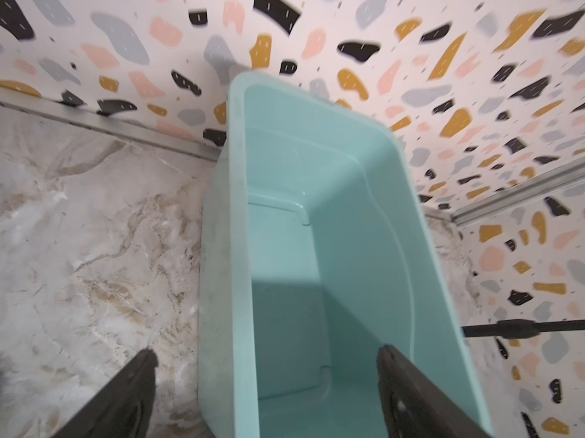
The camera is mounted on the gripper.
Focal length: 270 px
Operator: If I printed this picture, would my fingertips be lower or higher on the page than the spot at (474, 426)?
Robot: The fingertips are higher in the picture.
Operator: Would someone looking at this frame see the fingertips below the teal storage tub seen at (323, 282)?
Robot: Yes.
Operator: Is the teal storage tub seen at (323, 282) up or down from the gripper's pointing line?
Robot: In the tool frame, pointing straight at the teal storage tub seen at (323, 282) requires the gripper to move down.
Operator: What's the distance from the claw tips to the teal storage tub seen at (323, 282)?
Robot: About 32.4 cm from the teal storage tub seen at (323, 282).
